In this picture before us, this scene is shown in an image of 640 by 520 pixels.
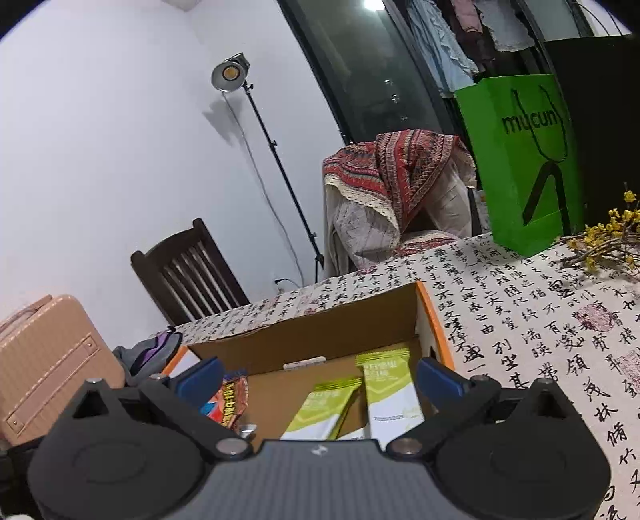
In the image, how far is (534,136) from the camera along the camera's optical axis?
0.988ft

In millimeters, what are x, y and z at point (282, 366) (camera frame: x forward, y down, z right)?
(383, 102, -51)

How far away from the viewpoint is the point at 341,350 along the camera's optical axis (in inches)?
14.03

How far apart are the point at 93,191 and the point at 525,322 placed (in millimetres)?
1067

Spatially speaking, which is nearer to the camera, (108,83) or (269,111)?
(108,83)

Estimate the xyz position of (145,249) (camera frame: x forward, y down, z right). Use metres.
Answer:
(0.852, -0.130, -0.577)

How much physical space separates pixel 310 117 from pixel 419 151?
0.952m

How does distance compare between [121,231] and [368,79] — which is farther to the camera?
[368,79]

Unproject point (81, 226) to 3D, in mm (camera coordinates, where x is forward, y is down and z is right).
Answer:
(626, -177, -680)

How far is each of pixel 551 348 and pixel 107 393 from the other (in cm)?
32.8

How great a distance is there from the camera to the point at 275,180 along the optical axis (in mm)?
1610

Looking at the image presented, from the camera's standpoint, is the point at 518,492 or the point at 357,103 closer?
the point at 518,492

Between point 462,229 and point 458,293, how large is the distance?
812 millimetres

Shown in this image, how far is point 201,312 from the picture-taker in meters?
0.978

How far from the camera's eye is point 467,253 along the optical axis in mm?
462

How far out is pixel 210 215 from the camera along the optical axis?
1251 mm

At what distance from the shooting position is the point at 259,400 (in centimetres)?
34.5

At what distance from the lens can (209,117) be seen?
55.60 inches

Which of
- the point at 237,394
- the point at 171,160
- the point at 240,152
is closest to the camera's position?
the point at 237,394

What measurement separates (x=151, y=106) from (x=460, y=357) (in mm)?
1422

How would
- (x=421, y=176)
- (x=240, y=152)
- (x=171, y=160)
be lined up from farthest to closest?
(x=240, y=152), (x=171, y=160), (x=421, y=176)

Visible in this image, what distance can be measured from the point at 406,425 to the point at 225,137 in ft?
5.854

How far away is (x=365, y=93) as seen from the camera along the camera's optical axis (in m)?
1.560
